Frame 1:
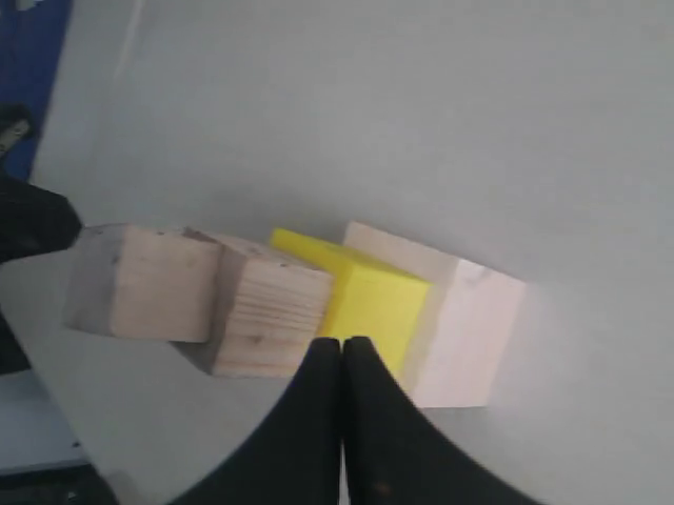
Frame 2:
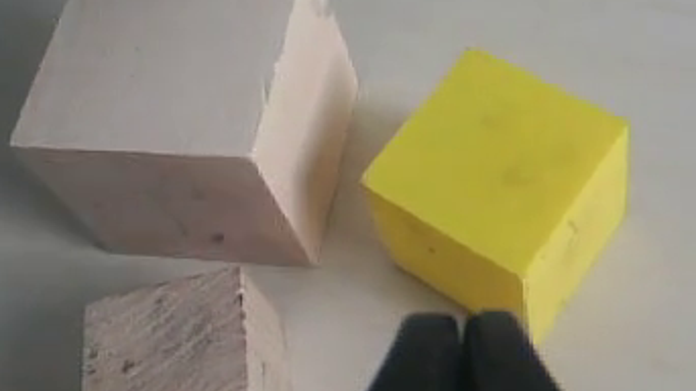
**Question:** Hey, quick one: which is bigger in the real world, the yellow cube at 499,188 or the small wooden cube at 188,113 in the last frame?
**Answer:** The small wooden cube

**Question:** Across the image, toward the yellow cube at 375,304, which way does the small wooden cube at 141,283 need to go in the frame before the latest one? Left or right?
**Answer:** Right

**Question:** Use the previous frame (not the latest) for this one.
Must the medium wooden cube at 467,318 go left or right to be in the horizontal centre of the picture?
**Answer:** Left

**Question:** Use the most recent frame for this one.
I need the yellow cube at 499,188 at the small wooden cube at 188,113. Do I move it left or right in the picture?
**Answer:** Left

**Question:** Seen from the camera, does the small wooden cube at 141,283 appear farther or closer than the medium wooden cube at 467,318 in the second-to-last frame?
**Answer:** Closer

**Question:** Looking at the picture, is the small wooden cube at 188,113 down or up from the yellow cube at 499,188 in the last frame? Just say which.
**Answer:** Up

